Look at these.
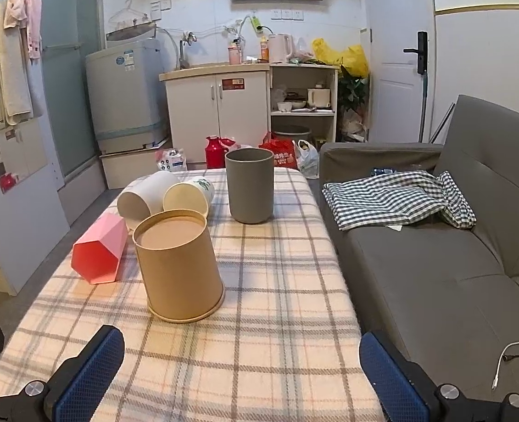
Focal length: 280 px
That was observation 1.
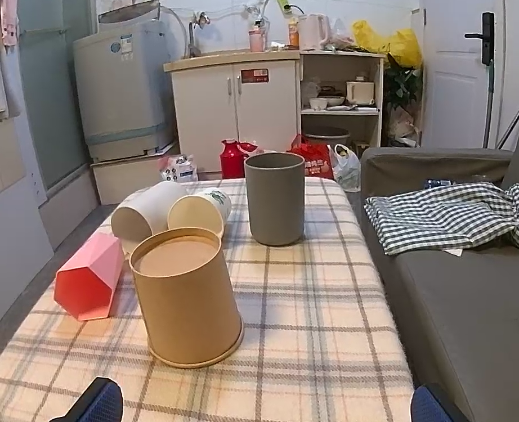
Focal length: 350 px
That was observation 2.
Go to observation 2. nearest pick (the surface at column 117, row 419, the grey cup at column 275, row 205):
the surface at column 117, row 419
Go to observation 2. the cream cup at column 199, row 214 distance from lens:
0.420 m
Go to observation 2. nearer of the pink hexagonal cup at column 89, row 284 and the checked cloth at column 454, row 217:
the pink hexagonal cup
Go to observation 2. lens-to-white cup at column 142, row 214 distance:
0.400 m
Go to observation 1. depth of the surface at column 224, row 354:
0.228 m
